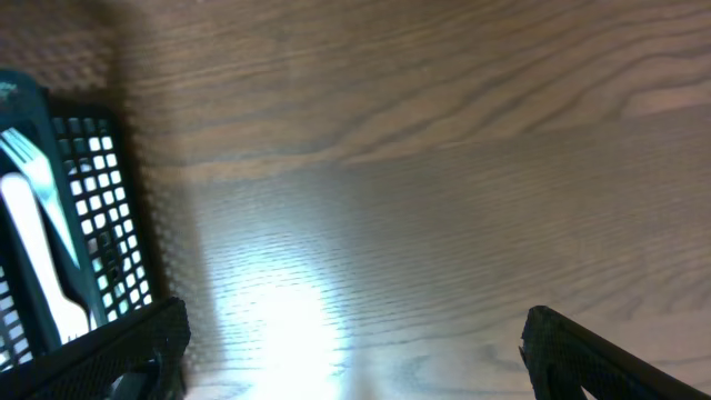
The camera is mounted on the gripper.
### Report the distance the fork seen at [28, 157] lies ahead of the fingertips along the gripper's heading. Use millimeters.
180mm forward.

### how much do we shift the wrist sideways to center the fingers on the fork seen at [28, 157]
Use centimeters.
It's 24.2cm to the left.

